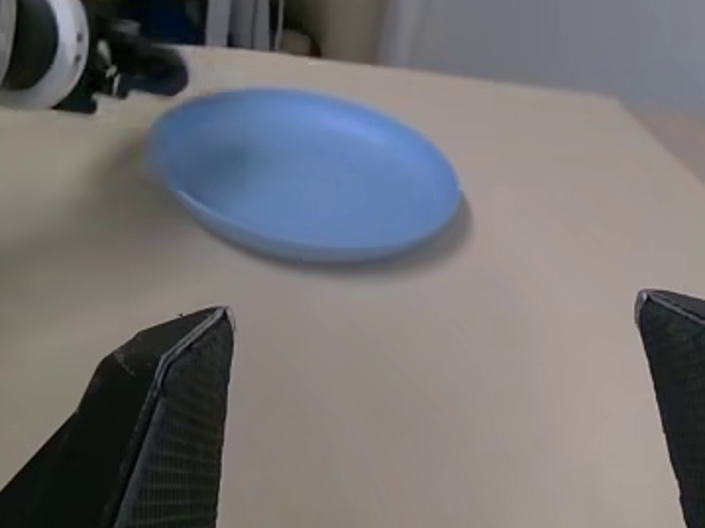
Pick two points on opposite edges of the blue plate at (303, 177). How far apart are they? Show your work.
Real span ~ 19.6 cm
Edges: (147, 151), (459, 203)
Apparent span = sqrt((459 - 147)**2 + (203 - 151)**2) = 316 px
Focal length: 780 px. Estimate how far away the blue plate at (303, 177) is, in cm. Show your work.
Depth = focal length * real span / apparent span = 780 * 19.6 / 316 = 48.4 cm
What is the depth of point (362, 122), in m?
0.569
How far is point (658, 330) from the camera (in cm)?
9.6
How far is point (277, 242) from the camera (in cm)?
42.5
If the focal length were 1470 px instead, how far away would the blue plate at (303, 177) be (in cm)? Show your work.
Depth = focal length * real span / apparent span = 1470 * 19.6 / 316 = 91.2 cm
